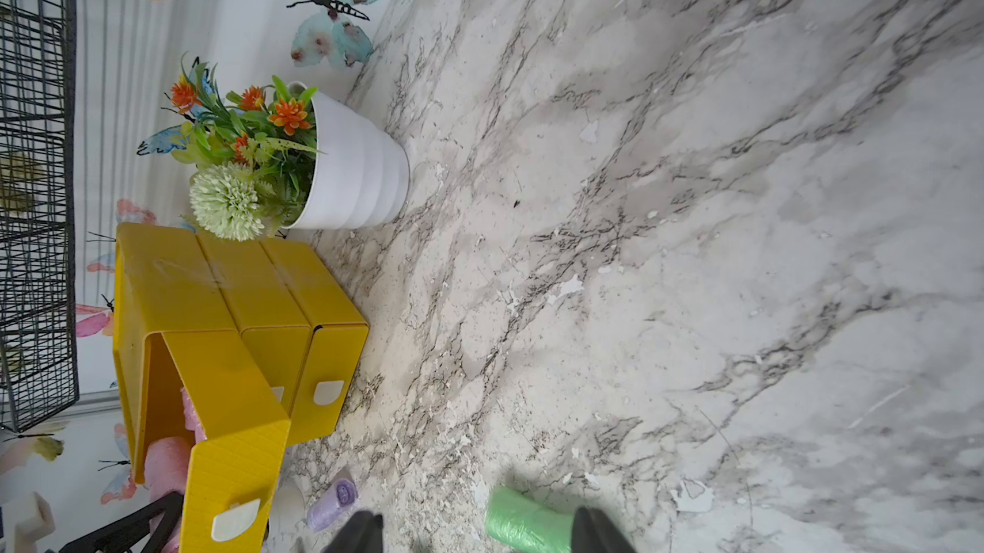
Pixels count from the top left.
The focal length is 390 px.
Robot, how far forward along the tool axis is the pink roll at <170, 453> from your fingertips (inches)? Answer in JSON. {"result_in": 8.7}
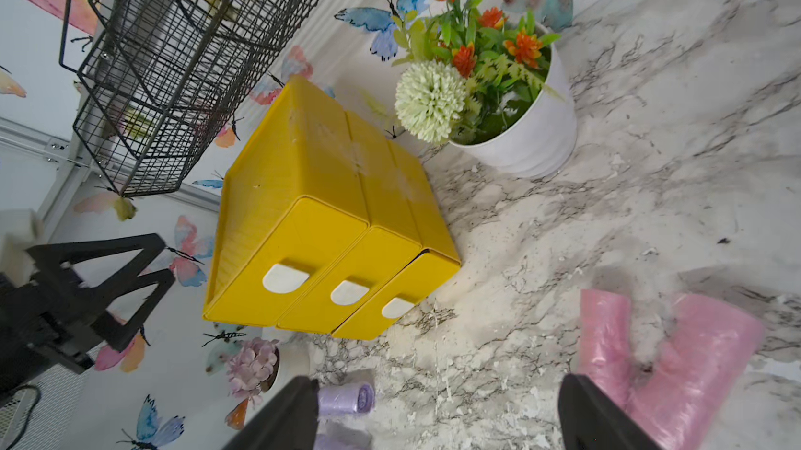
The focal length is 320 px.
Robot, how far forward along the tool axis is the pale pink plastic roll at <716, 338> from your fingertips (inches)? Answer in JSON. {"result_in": 3.9}
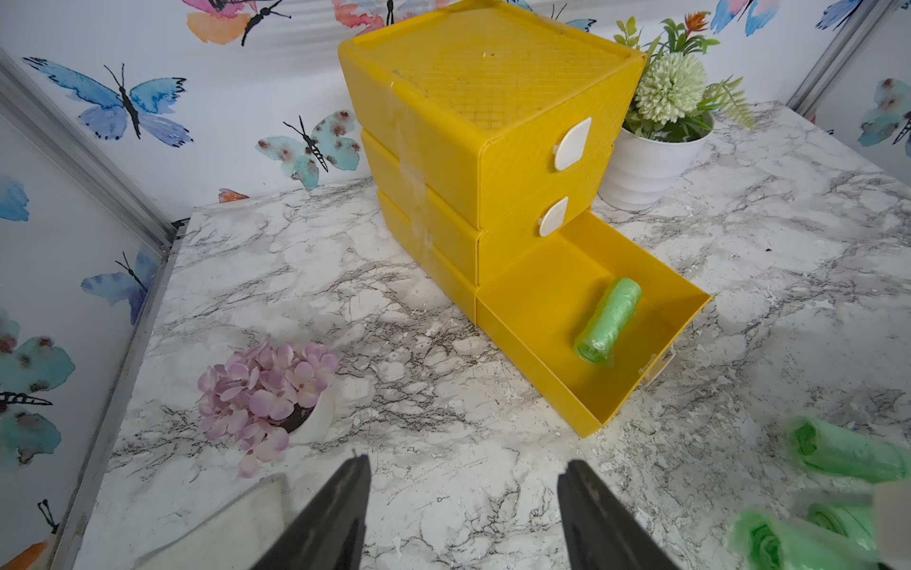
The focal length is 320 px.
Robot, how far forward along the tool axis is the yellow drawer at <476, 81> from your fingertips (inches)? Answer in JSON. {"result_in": 8.9}
